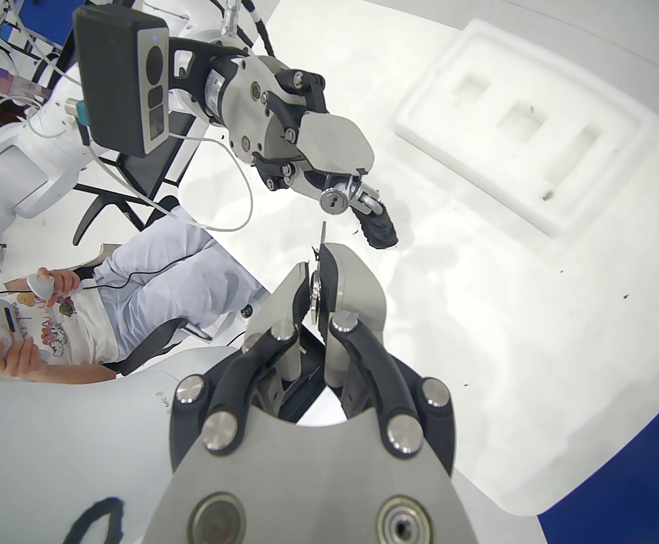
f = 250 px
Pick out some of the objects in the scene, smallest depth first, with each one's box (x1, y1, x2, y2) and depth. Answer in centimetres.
1. white foam tray: [395, 20, 656, 236]; 32.0 cm
2. black chair: [70, 196, 212, 376]; 65.9 cm
3. black chair: [73, 112, 196, 246]; 102.9 cm

